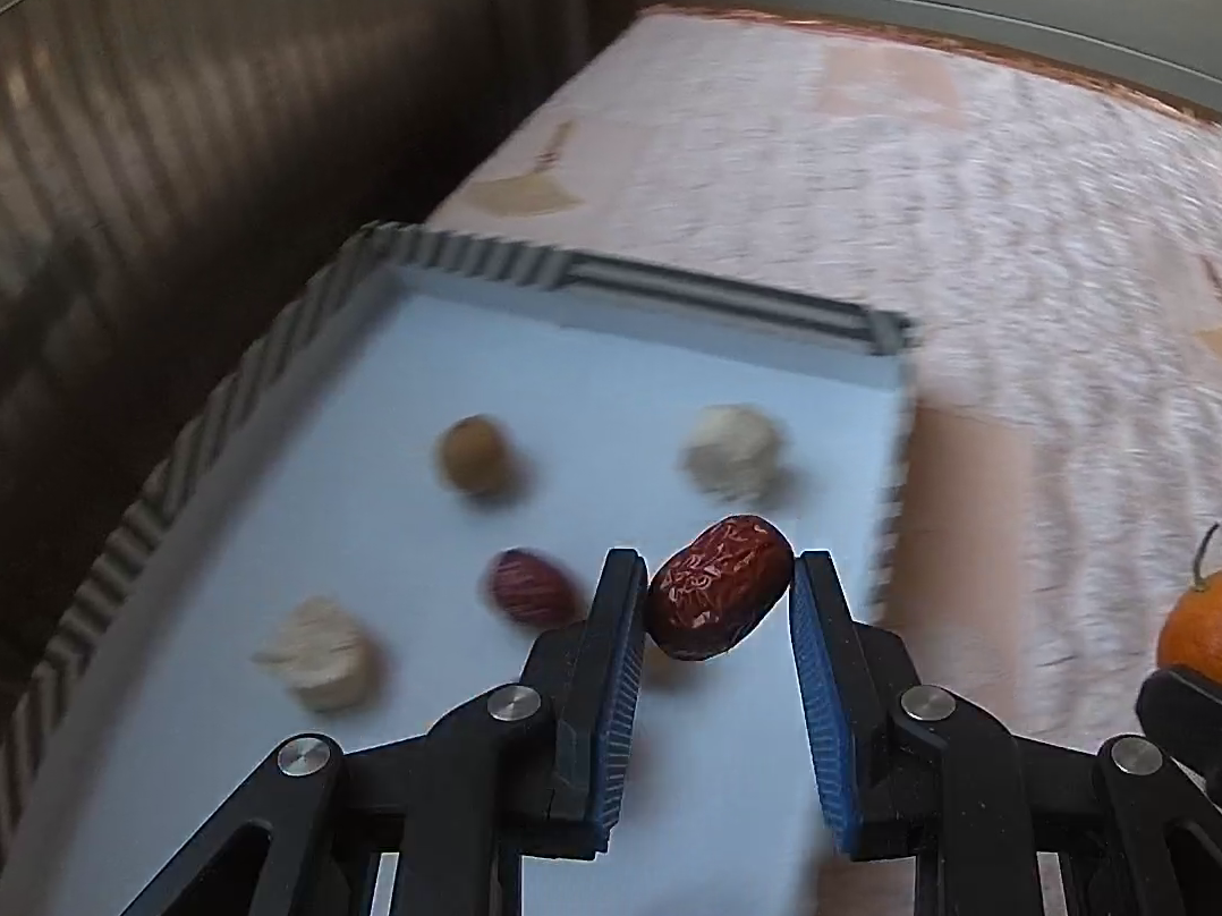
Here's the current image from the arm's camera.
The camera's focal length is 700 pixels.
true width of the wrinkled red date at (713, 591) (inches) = 0.7
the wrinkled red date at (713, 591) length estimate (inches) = 1.1
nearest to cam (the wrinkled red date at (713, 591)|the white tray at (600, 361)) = wrinkled red date
